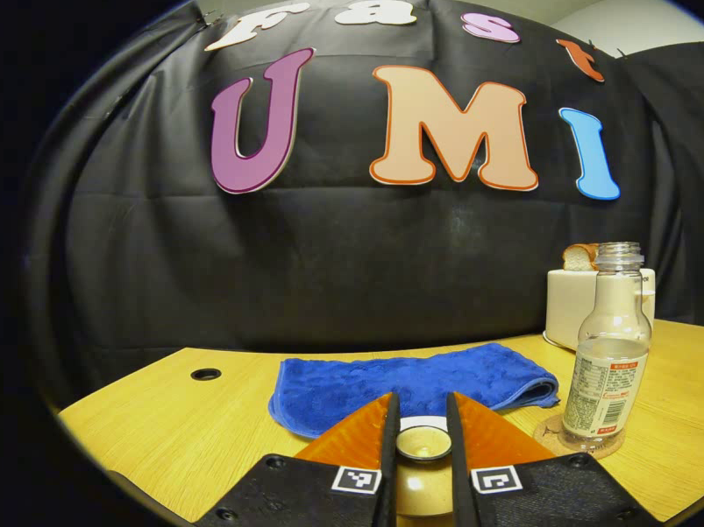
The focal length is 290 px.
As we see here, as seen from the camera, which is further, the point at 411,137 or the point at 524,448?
the point at 411,137

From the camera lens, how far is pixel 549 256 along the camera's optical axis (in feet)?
1.508

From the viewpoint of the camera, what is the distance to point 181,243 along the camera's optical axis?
0.507m

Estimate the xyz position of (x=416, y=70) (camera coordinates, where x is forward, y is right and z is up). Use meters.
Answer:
(0.446, 0.098, 0.461)

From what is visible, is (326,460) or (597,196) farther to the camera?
(597,196)

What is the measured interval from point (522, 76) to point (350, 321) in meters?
0.767

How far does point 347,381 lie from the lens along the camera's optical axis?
11.75 inches

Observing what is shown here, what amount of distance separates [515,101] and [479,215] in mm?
340

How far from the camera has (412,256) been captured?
0.480 metres

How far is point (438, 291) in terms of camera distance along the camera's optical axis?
480mm

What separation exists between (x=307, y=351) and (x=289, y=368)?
0.162m

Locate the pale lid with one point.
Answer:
(424, 491)

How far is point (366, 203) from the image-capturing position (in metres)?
0.480

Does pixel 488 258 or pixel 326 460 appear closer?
pixel 326 460

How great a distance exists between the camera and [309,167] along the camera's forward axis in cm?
48.1

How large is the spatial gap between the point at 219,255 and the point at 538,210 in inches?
24.98

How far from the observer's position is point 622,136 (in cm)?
43.4

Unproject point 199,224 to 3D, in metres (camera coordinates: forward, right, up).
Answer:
(0.504, -0.314, 0.089)
